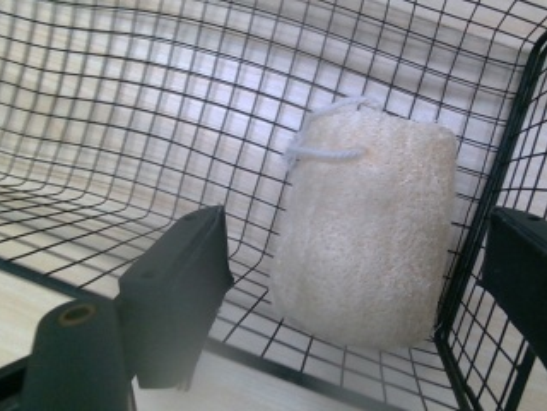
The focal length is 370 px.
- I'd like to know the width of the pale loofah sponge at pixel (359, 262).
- Approx. 6.0 centimeters
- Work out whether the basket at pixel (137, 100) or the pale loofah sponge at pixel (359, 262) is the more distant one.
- The basket
